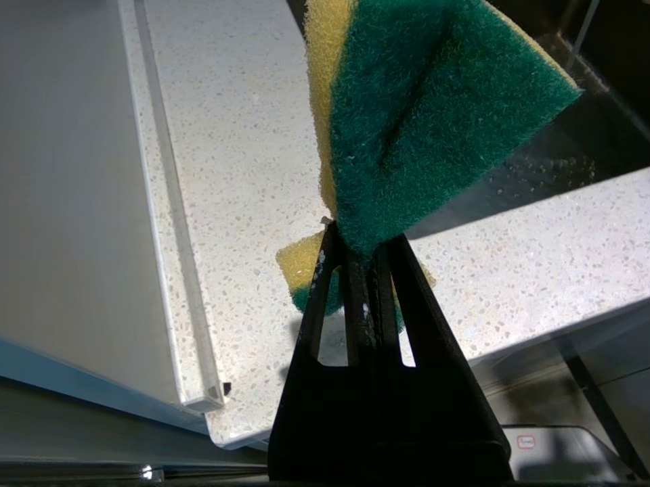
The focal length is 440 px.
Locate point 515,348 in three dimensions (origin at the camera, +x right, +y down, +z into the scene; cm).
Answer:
(13.7, 7.6, 31.5)

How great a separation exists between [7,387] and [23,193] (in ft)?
0.26

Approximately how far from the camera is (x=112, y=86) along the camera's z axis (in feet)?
1.10

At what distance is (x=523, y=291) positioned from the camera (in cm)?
32.9

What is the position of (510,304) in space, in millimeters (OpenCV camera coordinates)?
(138, 45, 325)

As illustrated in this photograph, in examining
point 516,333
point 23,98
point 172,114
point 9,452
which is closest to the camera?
point 9,452

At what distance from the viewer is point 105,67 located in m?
0.34

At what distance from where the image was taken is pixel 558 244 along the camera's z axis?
1.136 feet

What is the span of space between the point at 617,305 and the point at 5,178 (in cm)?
38.2

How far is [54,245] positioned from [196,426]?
16.8 centimetres

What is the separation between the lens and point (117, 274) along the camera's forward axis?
0.24m

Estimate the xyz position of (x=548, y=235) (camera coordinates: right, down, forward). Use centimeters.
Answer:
(17.9, -0.7, 35.1)

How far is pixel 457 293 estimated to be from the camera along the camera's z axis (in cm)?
33.1

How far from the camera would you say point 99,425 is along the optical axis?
21.8cm

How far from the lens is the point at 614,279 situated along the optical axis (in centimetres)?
33.0

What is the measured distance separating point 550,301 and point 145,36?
46.1 cm

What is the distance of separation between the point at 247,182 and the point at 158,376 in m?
0.19

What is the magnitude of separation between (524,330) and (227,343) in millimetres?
216

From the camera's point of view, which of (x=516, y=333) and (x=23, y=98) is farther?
(x=516, y=333)

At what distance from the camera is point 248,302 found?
33.4cm

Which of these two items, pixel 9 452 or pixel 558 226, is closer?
pixel 9 452

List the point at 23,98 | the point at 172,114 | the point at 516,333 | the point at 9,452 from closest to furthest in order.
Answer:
the point at 9,452 < the point at 23,98 < the point at 516,333 < the point at 172,114
